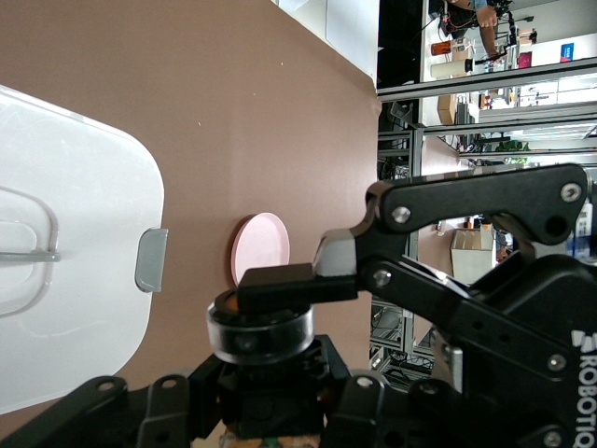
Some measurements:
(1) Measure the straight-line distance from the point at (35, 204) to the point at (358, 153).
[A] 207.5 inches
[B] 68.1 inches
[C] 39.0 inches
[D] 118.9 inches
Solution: C
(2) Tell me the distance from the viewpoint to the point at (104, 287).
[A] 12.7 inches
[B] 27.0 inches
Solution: A
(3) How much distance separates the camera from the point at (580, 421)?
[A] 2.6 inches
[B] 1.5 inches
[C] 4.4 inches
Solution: C
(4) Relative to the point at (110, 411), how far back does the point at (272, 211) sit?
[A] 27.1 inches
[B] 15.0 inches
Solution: A
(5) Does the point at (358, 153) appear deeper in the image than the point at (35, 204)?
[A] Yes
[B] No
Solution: A
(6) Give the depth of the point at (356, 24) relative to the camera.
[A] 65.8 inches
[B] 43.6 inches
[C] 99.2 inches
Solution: B
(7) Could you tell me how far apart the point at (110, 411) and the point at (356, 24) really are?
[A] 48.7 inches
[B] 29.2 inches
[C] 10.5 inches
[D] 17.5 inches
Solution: A
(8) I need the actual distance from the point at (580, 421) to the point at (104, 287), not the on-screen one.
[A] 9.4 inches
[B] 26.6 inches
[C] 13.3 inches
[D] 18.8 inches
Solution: C
